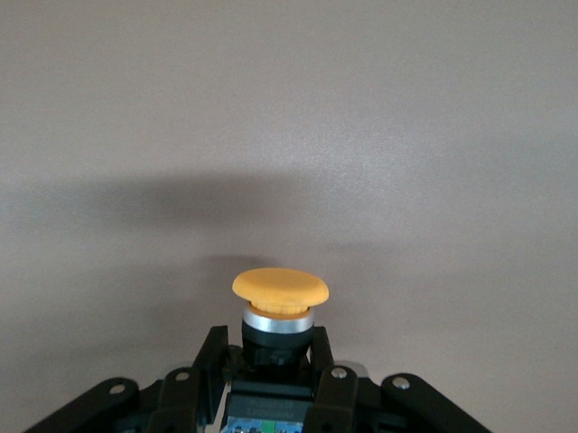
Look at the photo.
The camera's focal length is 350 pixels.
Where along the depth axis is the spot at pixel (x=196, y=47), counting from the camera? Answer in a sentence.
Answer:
The distance between the camera and the spot at pixel (x=196, y=47) comes out to 19.1cm.
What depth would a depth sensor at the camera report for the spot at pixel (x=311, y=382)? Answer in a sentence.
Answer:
The spot at pixel (x=311, y=382) appears at a camera distance of 13.8cm.
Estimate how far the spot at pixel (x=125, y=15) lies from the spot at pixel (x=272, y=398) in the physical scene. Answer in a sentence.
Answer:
The segment joining the spot at pixel (x=272, y=398) and the spot at pixel (x=125, y=15) has a length of 20.5cm.
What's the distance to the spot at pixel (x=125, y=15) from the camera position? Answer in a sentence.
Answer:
From where the picture was taken, the spot at pixel (x=125, y=15) is about 18.7cm away.
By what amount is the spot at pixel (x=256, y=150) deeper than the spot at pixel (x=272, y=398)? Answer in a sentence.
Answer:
The range offset of the spot at pixel (x=256, y=150) beyond the spot at pixel (x=272, y=398) is 6.3cm.
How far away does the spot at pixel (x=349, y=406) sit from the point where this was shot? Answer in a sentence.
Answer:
The camera depth at the spot at pixel (x=349, y=406) is 9.5cm.
